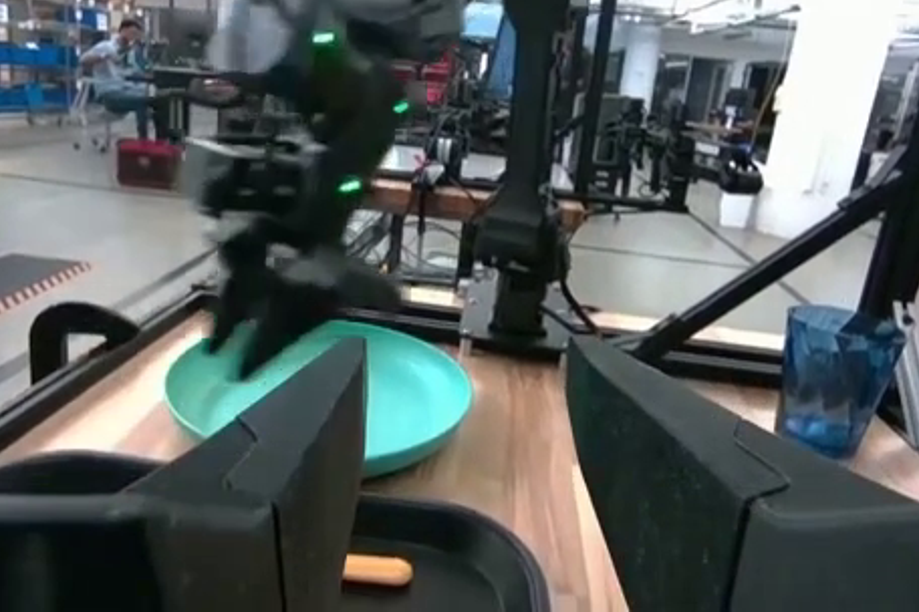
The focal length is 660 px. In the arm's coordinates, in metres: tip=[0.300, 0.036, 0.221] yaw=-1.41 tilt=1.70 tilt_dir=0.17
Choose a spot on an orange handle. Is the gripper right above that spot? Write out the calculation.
Orange handle: pixel (367, 570)
Spot straight below the gripper: below the image
Gap right in the image ≈ -0.020 m
Gap up in the image ≈ 0.223 m
Image right, in the arm's axes = (cos(yaw), sin(yaw)) = (cos(-1.41), sin(-1.41)) = (0.160, -0.987)
Image up, in the arm's axes = (-sin(yaw), cos(yaw)) = (0.987, 0.160)
Move = gap right * image right + gap up * image up = -0.020 * (0.160, -0.987) + 0.223 * (0.987, 0.160) = (0.217, 0.055) m
New position = tip + move = (0.300, 0.036) + (0.217, 0.055) = (0.517, 0.091) m
Distance to move = sqrt(0.217^2 + 0.055^2) = 0.224 m
Lined up (within 0.02 m)? 0.224 >= 0.02, so no
